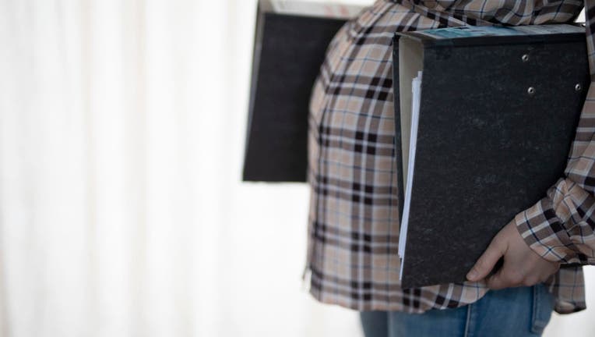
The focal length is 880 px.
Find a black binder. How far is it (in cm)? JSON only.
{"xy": [482, 135], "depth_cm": 99.6}
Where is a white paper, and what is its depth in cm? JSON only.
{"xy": [410, 164], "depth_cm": 100.5}
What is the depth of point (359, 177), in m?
1.14
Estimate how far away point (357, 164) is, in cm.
113.6
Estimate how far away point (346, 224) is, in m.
1.19
